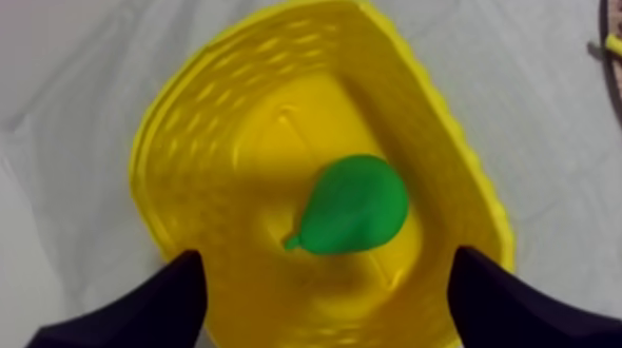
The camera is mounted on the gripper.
1. How much further away from here is the surface at [73, 295] than the surface at [351, 108]?
about 92 millimeters
2. Tell me the distance from the camera to the surface at [218, 39].
about 233 millimeters
3. What is the true 3D distance from the surface at [450, 4] to the surface at [351, 108]?
about 123 millimeters
4. How far from the camera would you say the surface at [208, 21] is?
about 362 millimeters
5. quick q: the surface at [84, 145] farther from cam than the surface at [378, 152]?
yep
6. depth of the surface at [450, 4]
about 305 millimeters
